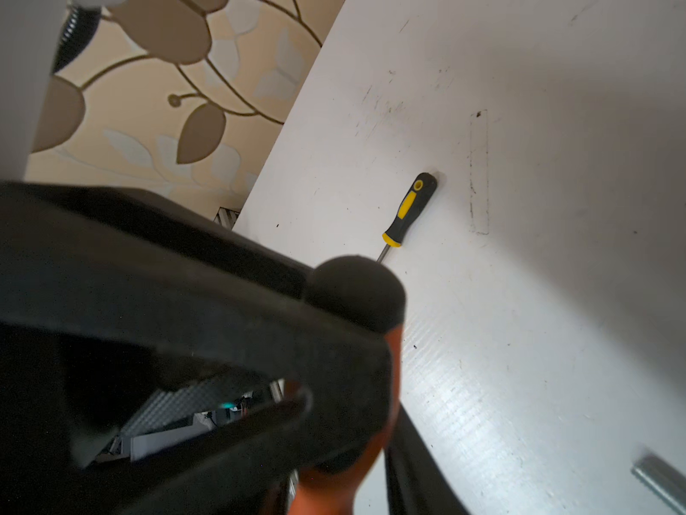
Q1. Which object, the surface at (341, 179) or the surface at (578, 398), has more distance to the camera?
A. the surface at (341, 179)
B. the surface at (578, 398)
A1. A

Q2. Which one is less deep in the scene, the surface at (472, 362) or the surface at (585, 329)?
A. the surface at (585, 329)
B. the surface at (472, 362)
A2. A

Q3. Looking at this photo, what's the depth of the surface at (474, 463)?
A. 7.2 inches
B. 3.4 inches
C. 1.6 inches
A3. A

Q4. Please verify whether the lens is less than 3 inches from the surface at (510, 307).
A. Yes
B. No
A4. B

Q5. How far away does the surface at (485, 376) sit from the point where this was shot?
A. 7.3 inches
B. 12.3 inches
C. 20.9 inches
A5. A

